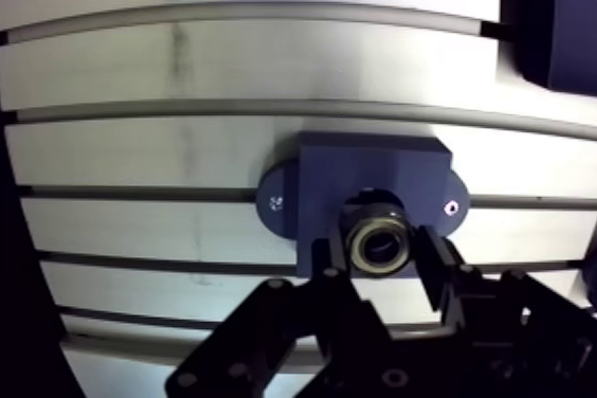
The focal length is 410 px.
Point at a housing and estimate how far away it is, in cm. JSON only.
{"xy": [367, 169], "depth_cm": 19.1}
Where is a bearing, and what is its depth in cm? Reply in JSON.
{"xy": [379, 243], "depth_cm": 17.9}
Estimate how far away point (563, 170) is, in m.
0.220
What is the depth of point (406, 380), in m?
0.080
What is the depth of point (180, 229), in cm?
23.2
